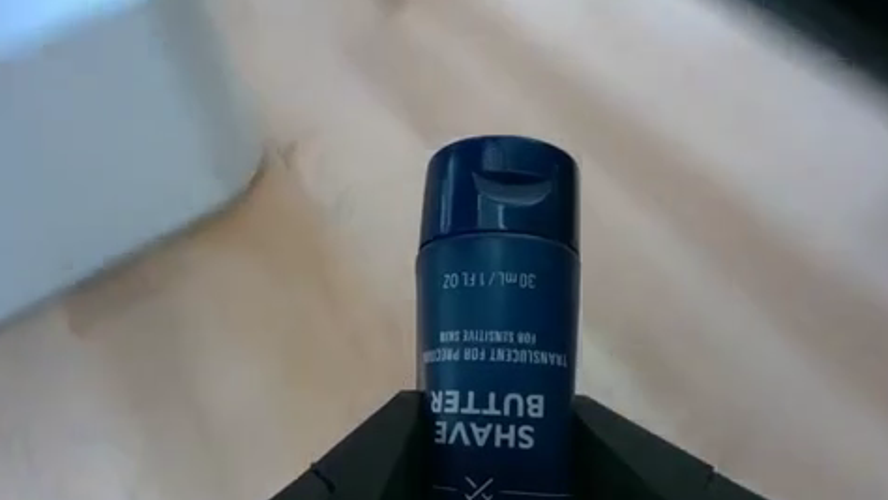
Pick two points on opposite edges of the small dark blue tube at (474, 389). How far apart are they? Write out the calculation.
True size ≈ 2.4 cm
Endpoints: (420, 389), (574, 389)
Size in the image = 574 − 420 = 154 px
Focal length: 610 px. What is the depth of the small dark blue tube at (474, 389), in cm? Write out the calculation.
Distance = focal length × true size ÷ size in the image = 610 × 2.4 ÷ 154 = 9.5 cm
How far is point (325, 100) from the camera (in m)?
0.240
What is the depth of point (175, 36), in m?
0.159
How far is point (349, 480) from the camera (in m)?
0.072
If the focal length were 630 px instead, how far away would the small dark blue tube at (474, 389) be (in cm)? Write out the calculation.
Distance = focal length × true size ÷ size in the image = 630 × 2.4 ÷ 154 = 9.8 cm
